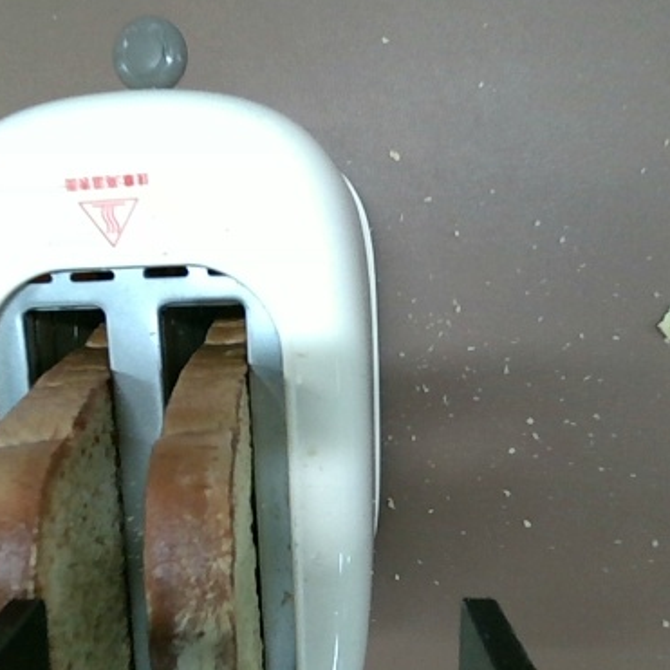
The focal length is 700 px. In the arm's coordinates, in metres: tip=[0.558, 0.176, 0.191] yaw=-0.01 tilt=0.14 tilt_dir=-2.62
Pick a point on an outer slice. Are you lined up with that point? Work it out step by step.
Outer slice: at (71, 576)
Going straight down, the gripper lands at: (256, 613)
Error right in the picture ≈ -0.046 m
Error up in the picture ≈ 0.007 m
Picture right, in the arm's axes = (cos(yaw), sin(yaw)) = (cos(-0.01), sin(-0.01)) = (1.000, -0.010)
Picture up, in the arm's axes = (-sin(yaw), cos(yaw)) = (0.010, 1.000)
Move = error right × picture right + error up × picture up = -0.046 × (1.000, -0.010) + 0.007 × (0.010, 1.000) = (-0.046, 0.007) m
New position = tip + move = (0.558, 0.176) + (-0.046, 0.007) = (0.512, 0.183) m
Length of the move = √((-0.046)² + 0.007²) = 0.047 m
Lined up (within 0.02 m)? 0.047 ≥ 0.02, so no
